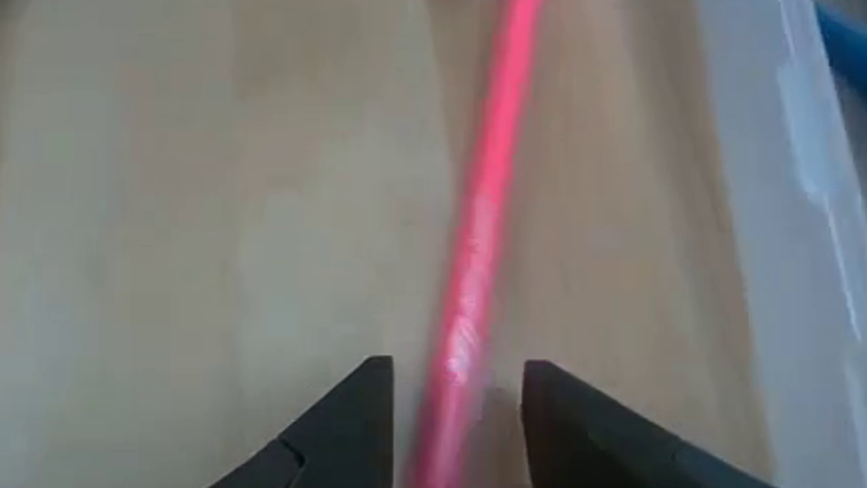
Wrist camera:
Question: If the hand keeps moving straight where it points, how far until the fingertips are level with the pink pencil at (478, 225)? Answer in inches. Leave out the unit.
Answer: 1.0

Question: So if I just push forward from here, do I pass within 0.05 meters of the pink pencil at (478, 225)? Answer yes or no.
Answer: yes

